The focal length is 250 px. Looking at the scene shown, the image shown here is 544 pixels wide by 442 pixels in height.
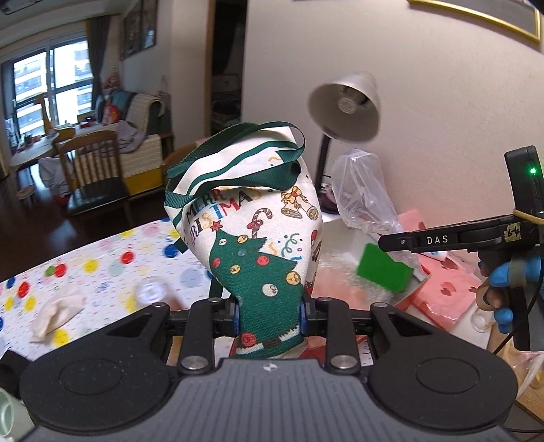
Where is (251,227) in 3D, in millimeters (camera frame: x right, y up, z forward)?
(-9, -1, 131)

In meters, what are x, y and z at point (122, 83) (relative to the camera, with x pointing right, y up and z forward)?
(-2.239, 2.191, 2.958)

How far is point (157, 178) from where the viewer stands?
72.76 inches

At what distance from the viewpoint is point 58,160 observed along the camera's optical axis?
1667mm

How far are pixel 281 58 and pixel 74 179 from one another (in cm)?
157.0

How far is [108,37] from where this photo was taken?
8.787ft

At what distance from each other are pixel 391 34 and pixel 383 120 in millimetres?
266

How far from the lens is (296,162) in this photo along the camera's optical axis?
0.15 m

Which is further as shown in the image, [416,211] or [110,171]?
[110,171]

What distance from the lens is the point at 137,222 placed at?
172.7 cm

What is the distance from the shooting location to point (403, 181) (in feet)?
2.16

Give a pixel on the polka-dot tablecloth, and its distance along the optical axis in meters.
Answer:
(102, 269), 0.471 meters

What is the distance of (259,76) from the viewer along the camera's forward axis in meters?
0.95

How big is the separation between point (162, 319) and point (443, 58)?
735 mm

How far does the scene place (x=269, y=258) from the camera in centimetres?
12.3

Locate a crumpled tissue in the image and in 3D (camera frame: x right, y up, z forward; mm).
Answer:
[58, 311], at (-395, -160, 334)

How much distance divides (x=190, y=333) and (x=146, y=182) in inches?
78.24

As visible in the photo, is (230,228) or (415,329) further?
(230,228)

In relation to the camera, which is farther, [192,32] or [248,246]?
[192,32]
